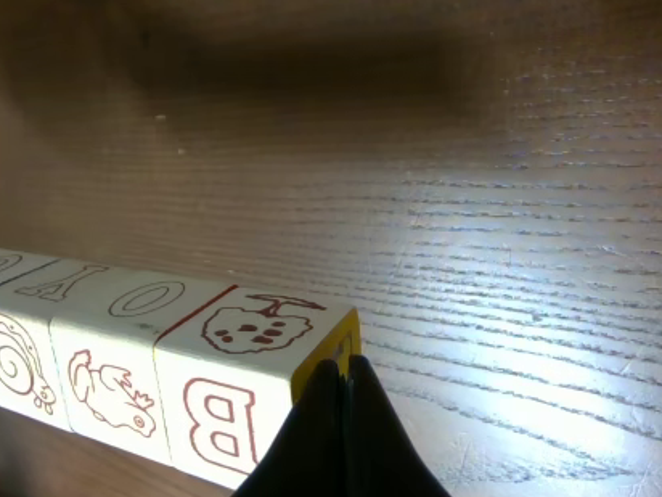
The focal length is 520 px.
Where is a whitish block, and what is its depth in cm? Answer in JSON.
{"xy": [238, 357], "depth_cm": 9.8}
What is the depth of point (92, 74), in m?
0.240
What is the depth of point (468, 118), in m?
0.165
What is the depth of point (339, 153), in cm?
19.0
